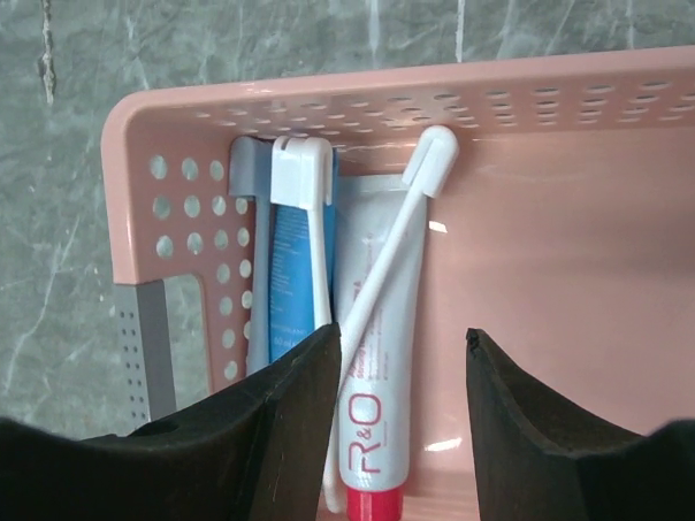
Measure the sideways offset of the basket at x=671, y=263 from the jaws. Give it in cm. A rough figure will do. Maybe 11 cm right.
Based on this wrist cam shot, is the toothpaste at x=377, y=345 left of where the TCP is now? Yes
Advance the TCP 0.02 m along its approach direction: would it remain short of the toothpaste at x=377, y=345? Yes
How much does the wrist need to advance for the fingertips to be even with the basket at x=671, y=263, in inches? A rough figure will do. Still 2 in.
